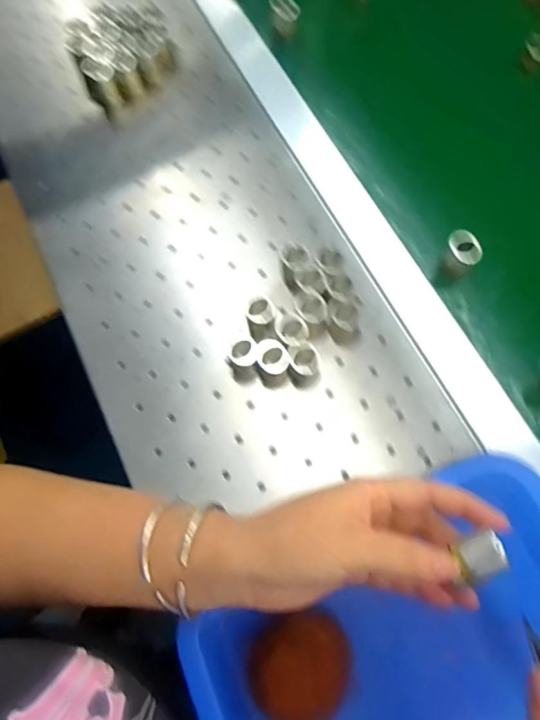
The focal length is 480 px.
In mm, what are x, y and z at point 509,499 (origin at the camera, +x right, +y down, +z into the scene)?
(160, 93, 322)

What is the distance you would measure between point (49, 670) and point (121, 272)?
0.293 meters

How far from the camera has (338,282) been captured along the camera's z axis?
375mm

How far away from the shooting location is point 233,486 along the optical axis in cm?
35.7

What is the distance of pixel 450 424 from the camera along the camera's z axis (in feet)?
1.194

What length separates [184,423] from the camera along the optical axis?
37.2 centimetres

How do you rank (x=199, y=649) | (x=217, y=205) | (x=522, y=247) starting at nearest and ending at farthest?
1. (x=199, y=649)
2. (x=217, y=205)
3. (x=522, y=247)

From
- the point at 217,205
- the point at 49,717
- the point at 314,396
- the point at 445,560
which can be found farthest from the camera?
the point at 217,205

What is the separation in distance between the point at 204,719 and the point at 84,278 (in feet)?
1.106

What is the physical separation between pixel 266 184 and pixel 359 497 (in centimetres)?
28.9

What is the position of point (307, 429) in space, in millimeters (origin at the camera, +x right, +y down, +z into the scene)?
(29, 53, 367)

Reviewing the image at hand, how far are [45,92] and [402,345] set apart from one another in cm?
42.6

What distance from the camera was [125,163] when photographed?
450mm

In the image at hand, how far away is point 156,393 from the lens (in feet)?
1.250

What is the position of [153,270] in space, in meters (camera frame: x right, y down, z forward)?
(-0.100, -0.077, 0.413)

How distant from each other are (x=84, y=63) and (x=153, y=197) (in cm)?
14.5

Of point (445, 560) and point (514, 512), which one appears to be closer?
point (445, 560)

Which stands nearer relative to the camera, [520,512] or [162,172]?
[520,512]

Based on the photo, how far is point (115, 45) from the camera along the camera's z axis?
1.488ft

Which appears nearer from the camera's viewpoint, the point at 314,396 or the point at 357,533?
the point at 357,533

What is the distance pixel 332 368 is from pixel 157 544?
18.3cm

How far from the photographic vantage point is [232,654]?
30.7 cm

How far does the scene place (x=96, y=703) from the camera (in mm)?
229
